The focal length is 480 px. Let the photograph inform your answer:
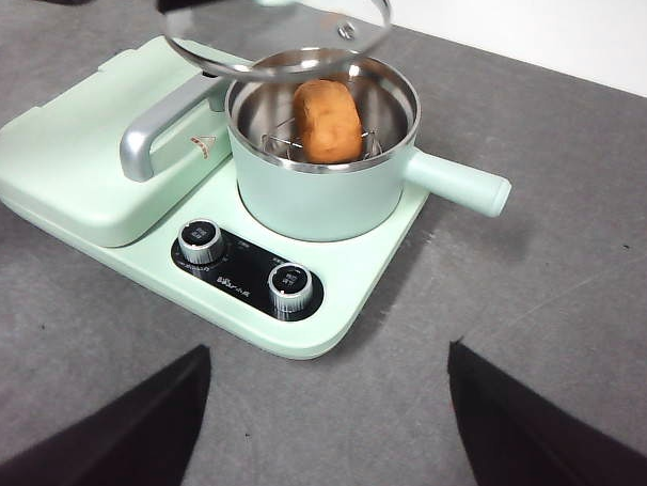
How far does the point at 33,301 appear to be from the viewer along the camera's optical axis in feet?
1.39

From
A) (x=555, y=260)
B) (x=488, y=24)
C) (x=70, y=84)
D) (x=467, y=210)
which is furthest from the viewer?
(x=488, y=24)

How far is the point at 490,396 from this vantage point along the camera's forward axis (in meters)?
0.09

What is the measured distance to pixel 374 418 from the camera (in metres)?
0.37

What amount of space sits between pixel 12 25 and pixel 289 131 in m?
0.55

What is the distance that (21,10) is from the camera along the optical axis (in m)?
0.73

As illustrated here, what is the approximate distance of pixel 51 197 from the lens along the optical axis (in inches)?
15.22

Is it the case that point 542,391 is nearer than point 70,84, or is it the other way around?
point 542,391

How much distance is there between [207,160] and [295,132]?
0.273 feet

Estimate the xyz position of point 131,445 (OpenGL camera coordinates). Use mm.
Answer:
(-33, -35, -83)

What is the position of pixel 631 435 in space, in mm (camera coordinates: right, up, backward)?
(237, -148, -367)

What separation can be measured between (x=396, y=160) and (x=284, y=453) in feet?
0.76

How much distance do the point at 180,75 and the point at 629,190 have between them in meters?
0.50

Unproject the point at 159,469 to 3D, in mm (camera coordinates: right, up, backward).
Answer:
(-32, -44, -94)

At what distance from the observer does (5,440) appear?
0.35m

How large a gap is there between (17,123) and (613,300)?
0.57m

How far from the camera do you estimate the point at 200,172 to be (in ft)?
1.42

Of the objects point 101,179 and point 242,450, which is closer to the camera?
point 242,450

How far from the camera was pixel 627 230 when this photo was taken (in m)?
0.50

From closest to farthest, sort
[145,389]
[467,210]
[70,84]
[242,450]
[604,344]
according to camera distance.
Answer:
[145,389]
[242,450]
[604,344]
[467,210]
[70,84]

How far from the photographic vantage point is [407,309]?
431mm

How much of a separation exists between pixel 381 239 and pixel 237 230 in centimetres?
12.4
